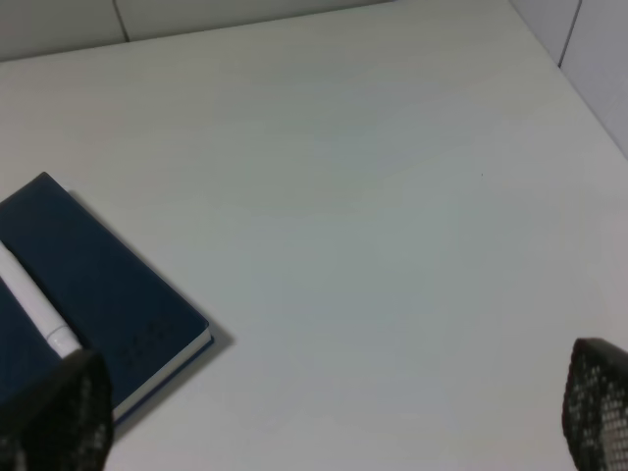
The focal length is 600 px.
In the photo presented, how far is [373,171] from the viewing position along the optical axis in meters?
0.522

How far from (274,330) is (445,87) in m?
0.315

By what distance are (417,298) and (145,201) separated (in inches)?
9.53

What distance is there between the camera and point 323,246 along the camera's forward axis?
0.470 m

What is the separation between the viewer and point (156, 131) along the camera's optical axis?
1.857 ft

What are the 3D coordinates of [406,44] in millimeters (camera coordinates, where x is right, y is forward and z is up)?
(97, 642, 205)

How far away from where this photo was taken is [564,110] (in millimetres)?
564

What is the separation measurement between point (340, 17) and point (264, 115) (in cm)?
18.7

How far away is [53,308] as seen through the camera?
1.354ft

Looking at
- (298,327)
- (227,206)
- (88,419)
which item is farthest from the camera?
(227,206)

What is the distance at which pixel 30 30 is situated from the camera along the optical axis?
0.635 metres

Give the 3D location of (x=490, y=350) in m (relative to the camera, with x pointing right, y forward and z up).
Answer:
(0.118, 0.408, -0.078)

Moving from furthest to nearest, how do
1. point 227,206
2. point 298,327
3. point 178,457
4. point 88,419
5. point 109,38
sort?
point 109,38 > point 227,206 > point 298,327 > point 178,457 > point 88,419

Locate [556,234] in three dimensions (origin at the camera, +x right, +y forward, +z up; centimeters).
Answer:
(18.8, 47.1, 0.2)

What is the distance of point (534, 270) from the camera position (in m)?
0.449

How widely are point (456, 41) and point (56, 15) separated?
0.421 metres

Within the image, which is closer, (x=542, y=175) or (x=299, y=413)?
(x=299, y=413)

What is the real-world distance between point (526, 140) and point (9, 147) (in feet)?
1.550

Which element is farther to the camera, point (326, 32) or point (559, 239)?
point (326, 32)

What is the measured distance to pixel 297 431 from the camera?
0.377 m

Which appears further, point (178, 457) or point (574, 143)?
point (574, 143)

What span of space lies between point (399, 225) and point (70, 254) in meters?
0.254

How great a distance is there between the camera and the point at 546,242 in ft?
1.527
